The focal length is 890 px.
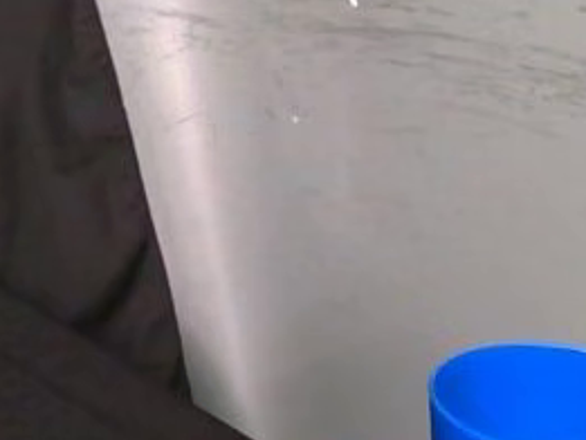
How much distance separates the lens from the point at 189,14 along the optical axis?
2.943ft

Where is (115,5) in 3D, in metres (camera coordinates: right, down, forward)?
(-0.190, -0.231, 0.966)

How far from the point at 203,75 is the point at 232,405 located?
413 mm

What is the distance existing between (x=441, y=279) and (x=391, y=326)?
0.303ft

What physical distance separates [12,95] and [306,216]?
11.69 inches

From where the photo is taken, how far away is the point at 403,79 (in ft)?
2.296

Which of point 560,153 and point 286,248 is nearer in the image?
point 560,153

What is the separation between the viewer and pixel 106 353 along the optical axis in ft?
1.940

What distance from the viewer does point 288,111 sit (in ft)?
2.710

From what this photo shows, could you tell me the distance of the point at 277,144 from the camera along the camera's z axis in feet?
2.806

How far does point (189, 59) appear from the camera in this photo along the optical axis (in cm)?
92.2

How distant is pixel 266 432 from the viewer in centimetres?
106.5

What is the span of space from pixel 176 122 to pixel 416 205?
34.2 cm

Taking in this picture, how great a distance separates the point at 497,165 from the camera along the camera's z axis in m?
0.650

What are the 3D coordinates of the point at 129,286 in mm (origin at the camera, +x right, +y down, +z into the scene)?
(-166, 68, 901)

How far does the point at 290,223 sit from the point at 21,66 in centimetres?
29.3

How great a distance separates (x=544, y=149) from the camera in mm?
614

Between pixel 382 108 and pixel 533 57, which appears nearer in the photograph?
pixel 533 57

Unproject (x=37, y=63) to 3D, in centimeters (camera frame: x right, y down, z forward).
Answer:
(-23.6, -14.4, 82.8)

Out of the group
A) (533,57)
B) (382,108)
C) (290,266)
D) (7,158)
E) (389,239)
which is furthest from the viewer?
(290,266)

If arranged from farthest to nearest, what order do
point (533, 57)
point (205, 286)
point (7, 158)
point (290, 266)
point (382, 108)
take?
point (205, 286)
point (290, 266)
point (7, 158)
point (382, 108)
point (533, 57)

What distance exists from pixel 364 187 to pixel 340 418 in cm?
28.6
